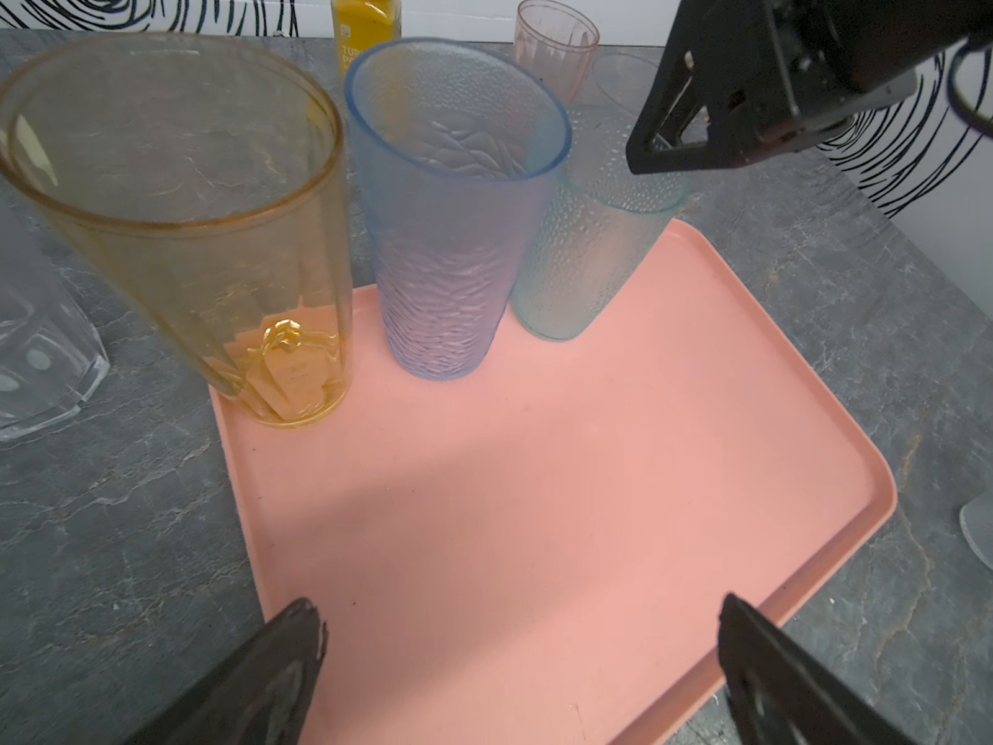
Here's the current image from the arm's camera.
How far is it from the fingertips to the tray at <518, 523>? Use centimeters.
13.6 centimeters from the fingertips.
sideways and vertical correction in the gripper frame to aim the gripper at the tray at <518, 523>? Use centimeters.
You'd move 0.1 centimeters to the right and 8.0 centimeters down.
